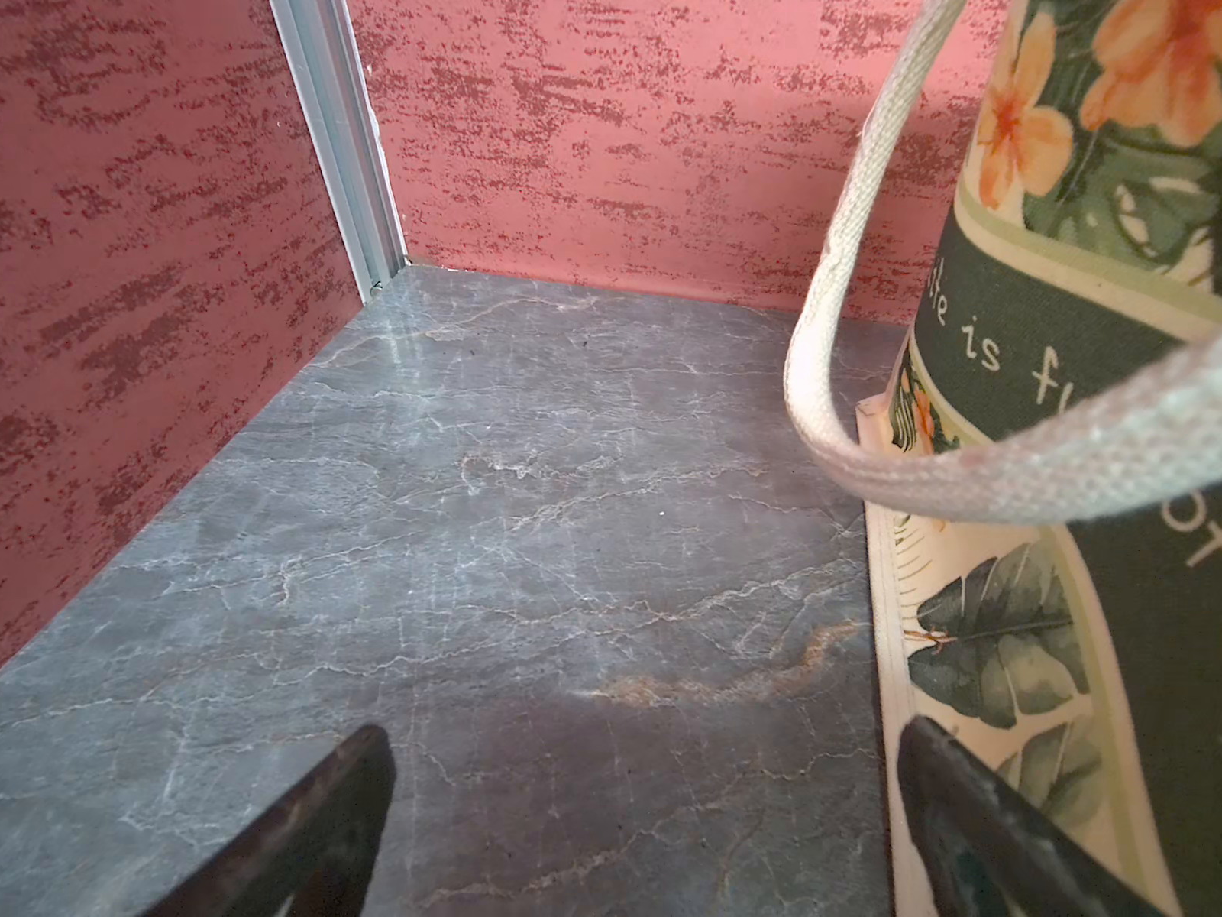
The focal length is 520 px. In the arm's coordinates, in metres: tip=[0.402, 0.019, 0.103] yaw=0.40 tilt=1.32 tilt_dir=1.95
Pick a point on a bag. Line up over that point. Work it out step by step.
Bag: pixel (1193, 166)
Where the gripper would land: (624, 877)
Offset right in the picture: about 0.094 m
Offset up in the picture: about 0.063 m
Picture right, in the arm's axes = (cos(yaw), sin(yaw)) = (cos(0.40), sin(0.40)) = (0.921, 0.389)
Picture up, in the arm's axes = (-sin(yaw), cos(yaw)) = (-0.389, 0.921)
Move = offset right * picture right + offset up * picture up = 0.094 * (0.921, 0.389) + 0.063 * (-0.389, 0.921) = (0.062, 0.095) m
New position = tip + move = (0.402, 0.019) + (0.062, 0.095) = (0.464, 0.114) m
Distance to move = sqrt(0.062^2 + 0.095^2) = 0.113 m
Already lined up (within 0.02 m)? 0.113 >= 0.02, so no
